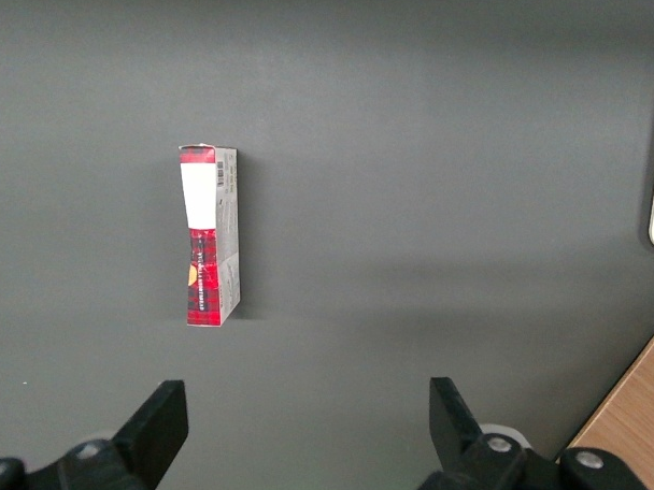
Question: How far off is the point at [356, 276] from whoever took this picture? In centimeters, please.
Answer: 55.8 centimeters

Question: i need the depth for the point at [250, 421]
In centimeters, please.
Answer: 60.6 centimeters

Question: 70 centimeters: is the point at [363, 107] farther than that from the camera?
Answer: No

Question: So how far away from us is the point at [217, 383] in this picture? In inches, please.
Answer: 23.3 inches

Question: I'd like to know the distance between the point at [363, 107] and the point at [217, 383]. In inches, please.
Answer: 16.7 inches

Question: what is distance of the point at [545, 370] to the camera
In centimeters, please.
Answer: 58.1 centimeters

